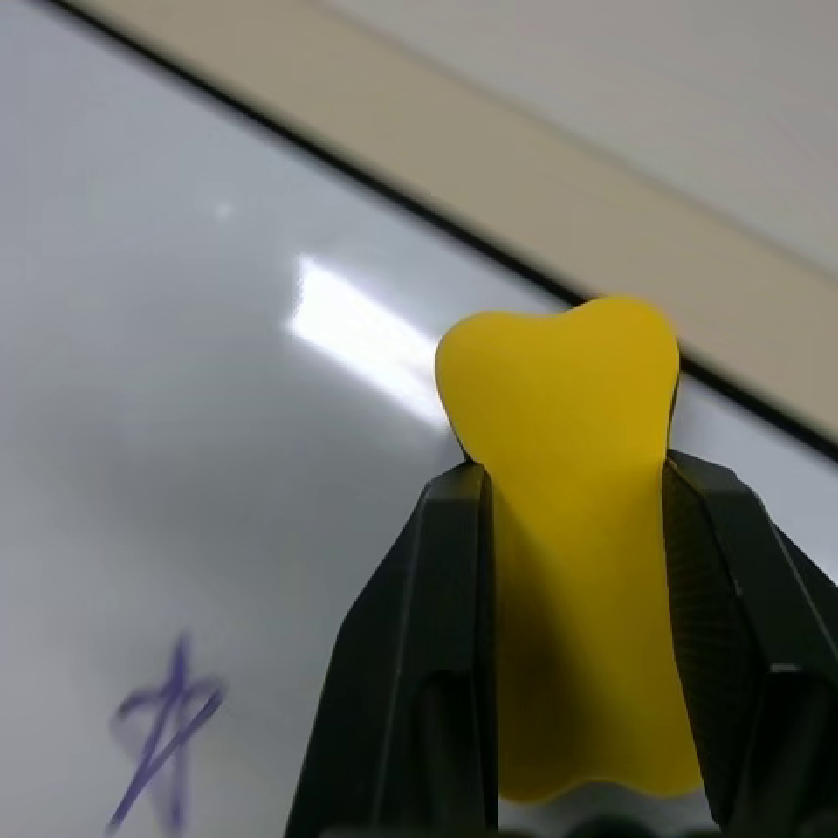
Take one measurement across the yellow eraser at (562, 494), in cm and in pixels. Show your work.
Real span ≈ 6.5 cm
Endpoints: (553, 314), (579, 785)
Apparent span = √((579 - 553)² + (785 - 314)²) = 472 px
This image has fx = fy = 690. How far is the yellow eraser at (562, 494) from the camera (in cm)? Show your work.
Depth = focal length · real span / apparent span = 690 · 6.5 / 472 = 9.5 cm
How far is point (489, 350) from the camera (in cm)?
10.1
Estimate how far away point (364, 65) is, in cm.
14.4
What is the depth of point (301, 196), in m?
0.134
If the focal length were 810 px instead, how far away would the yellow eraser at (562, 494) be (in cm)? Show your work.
Depth = focal length · real span / apparent span = 810 · 6.5 / 472 = 11.2 cm
